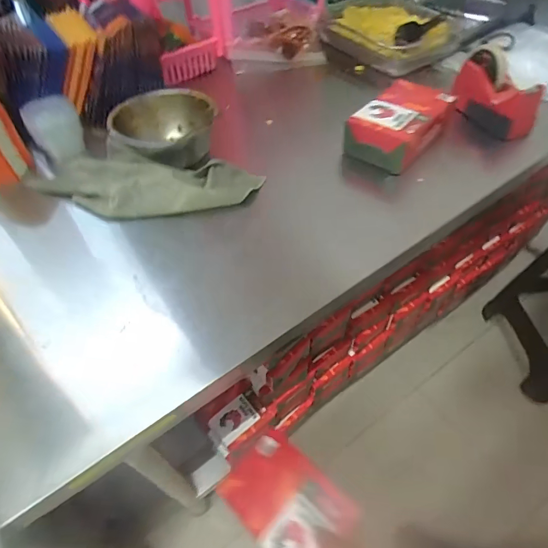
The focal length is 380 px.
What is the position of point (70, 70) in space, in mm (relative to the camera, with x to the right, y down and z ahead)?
(-363, -363, 670)

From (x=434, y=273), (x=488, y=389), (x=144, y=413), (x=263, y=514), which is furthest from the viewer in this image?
(x=488, y=389)

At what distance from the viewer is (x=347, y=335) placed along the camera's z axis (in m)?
0.858

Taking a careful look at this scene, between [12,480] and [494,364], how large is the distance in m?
1.360

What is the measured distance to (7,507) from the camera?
0.772 metres

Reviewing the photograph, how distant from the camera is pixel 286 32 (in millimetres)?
882

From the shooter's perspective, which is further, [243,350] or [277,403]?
[243,350]

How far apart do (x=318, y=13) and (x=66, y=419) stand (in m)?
1.154

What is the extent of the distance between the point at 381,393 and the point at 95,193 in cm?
96.9

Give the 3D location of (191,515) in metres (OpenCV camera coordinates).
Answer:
(-0.212, 0.620, 0.964)

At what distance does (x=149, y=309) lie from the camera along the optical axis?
3.344ft

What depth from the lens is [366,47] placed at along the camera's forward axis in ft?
2.695

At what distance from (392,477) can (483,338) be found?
1.913 ft

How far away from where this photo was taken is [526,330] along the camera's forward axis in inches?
48.47

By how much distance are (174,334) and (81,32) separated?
72.6cm

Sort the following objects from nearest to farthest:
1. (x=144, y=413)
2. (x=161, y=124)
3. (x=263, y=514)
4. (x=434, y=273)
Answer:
(x=263, y=514) < (x=161, y=124) < (x=434, y=273) < (x=144, y=413)

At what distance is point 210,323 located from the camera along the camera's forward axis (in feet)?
3.535

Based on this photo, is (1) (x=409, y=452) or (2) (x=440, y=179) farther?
(1) (x=409, y=452)

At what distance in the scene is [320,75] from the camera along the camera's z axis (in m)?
0.850

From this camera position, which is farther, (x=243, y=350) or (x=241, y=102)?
(x=243, y=350)

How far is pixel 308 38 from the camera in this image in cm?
86.9

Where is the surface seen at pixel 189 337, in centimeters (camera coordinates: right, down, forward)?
(-24.2, 18.2, 108.1)

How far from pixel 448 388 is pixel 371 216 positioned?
64.6 centimetres
